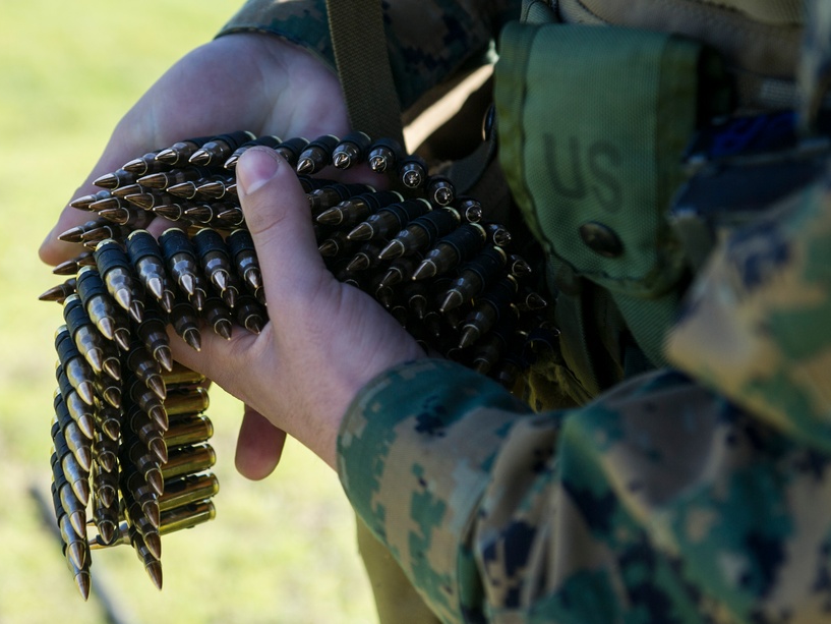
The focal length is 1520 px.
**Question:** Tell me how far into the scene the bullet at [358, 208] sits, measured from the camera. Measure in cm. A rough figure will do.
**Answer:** 75

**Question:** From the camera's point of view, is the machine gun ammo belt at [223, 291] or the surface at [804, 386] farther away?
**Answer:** machine gun ammo belt at [223, 291]

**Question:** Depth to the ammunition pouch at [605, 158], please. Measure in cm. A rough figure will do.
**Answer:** 62

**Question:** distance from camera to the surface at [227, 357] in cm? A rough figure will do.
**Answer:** 72

